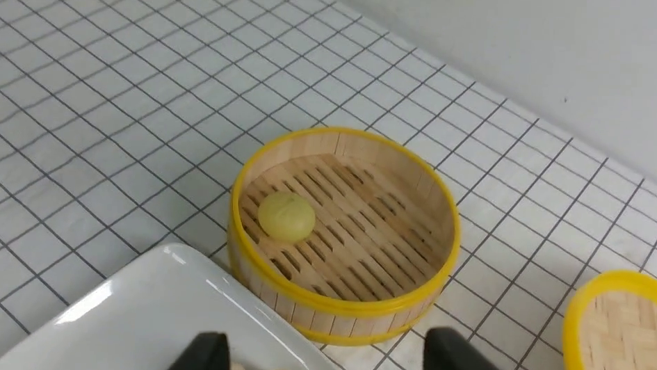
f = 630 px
the depth at pixel x=452, y=165 in centimeters? Reply in plain English.
Pixel x=452, y=165 lies at roughly 76.3cm from the camera.
the depth at pixel x=278, y=151 in centimeters? Reply in plain English.
Pixel x=278, y=151 lies at roughly 65.1cm from the camera.
the depth at pixel x=29, y=327 in centimeters? Reply in plain English.
Pixel x=29, y=327 lies at roughly 54.4cm from the camera.
the depth at pixel x=86, y=33 in centimeters? Reply in plain English.
Pixel x=86, y=33 lies at roughly 84.0cm from the camera.
